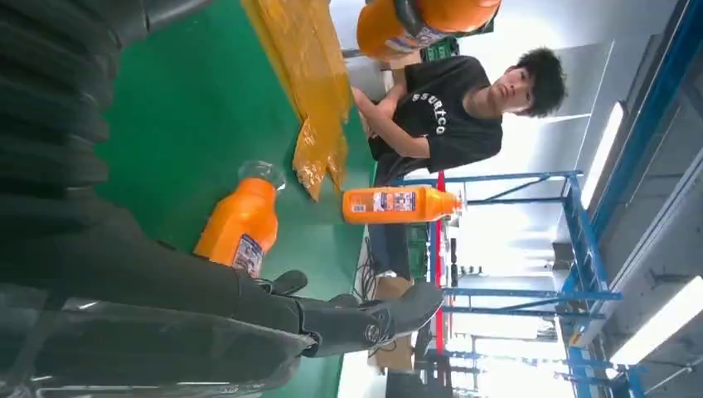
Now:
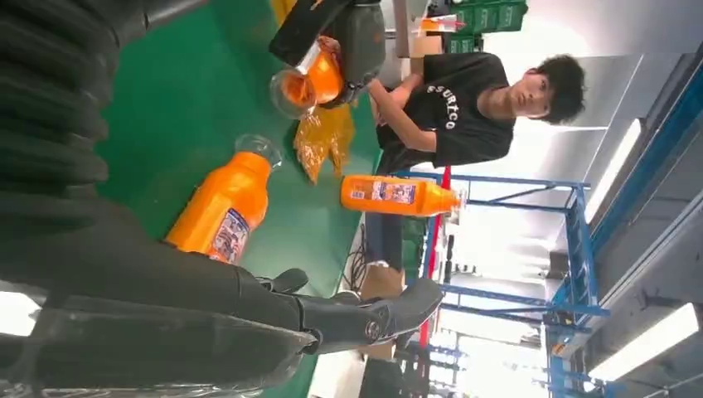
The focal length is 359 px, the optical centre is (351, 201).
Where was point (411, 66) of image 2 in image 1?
[393, 78]
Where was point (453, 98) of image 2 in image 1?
[438, 103]
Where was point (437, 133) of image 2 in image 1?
[428, 138]
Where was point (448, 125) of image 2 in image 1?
[438, 130]
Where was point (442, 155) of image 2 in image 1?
[436, 160]
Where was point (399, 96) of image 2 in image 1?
[386, 108]
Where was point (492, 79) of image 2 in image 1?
[473, 80]
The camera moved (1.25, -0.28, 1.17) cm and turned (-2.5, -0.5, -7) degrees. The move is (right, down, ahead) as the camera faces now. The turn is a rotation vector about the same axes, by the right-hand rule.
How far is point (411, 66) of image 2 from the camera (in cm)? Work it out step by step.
In image 1: (393, 78)
Lens distortion: small
With the camera's turn undone = (393, 78) rotated by (2.5, 0.5, 7) degrees = (413, 66)
Parallax in x = 413 - 411 = 2 px, too small to triangulate
Depth ~ 155.8 cm
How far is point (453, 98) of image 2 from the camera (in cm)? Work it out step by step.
In image 1: (438, 103)
Lens distortion: small
With the camera's turn undone = (438, 103) rotated by (2.5, 0.5, 7) degrees = (455, 98)
Parallax in x = 455 - 453 = 2 px, too small to triangulate
Depth ~ 138.0 cm
